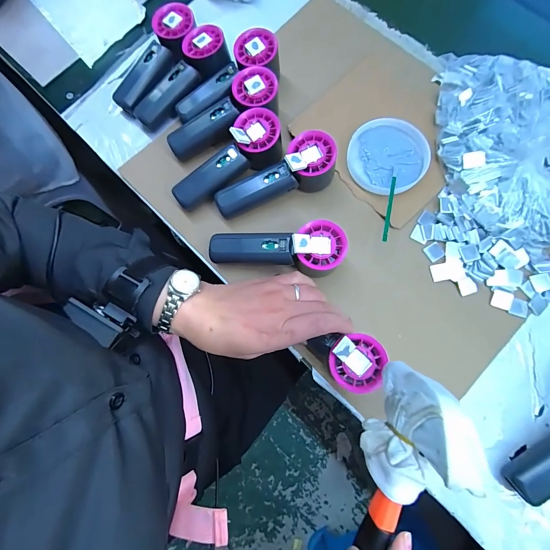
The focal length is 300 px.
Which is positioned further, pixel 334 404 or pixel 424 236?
pixel 334 404

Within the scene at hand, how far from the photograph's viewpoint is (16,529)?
14.2 cm

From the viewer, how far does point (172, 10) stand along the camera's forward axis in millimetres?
407

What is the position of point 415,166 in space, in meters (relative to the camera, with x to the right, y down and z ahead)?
(0.183, -0.142, 0.390)

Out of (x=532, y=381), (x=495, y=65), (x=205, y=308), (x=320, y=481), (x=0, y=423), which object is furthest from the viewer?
(x=320, y=481)

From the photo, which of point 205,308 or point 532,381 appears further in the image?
point 532,381

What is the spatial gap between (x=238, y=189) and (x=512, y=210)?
1.054 ft

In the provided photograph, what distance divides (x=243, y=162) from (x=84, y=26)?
1.336 ft

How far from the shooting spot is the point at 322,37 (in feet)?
1.450

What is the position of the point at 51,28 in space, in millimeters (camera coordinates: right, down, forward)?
(-360, -398, 482)

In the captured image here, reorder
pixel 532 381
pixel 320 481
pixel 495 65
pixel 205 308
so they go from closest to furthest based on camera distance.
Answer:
pixel 205 308, pixel 532 381, pixel 495 65, pixel 320 481

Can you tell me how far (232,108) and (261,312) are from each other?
27.2 centimetres

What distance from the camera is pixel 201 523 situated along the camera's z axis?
0.292 meters

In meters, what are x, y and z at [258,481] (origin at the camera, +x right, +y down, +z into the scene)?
(-0.055, 0.674, 0.976)

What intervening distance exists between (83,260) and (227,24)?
0.448 metres

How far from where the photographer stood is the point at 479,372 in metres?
0.339

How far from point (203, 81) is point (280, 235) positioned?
0.245 meters

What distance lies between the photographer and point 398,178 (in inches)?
14.84

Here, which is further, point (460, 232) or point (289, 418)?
point (289, 418)

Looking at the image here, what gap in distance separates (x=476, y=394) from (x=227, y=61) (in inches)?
20.29

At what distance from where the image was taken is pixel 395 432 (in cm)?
21.6

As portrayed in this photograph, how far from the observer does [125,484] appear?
186 millimetres

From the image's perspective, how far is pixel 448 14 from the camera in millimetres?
705
